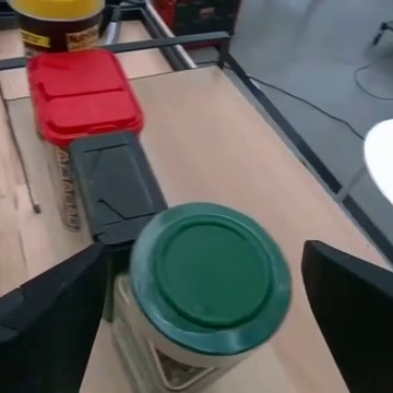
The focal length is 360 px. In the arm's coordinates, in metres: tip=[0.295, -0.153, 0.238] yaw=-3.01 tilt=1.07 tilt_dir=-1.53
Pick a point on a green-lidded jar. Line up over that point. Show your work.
Green-lidded jar: at (207, 275)
Where the gripper would land: (209, 258)
Error right in the image ≈ -0.003 m
Error up in the image ≈ -0.011 m
Image right, in the arm's axes = (cos(yaw), sin(yaw)) = (cos(-3.01), sin(-3.01)) = (-0.991, -0.131)
Image up, in the arm's axes = (-sin(yaw), cos(yaw)) = (0.131, -0.991)
Move = error right * image right + error up * image up = -0.003 * (-0.991, -0.131) + (-0.011) * (0.131, -0.991) = (0.002, 0.011) m
New position = tip + move = (0.295, -0.153) + (0.002, 0.011) = (0.297, -0.142) m
Length of the move = sqrt(0.002^2 + 0.011^2) = 0.011 m
Already lined up (within 0.02 m)? 0.011 < 0.02, so yes
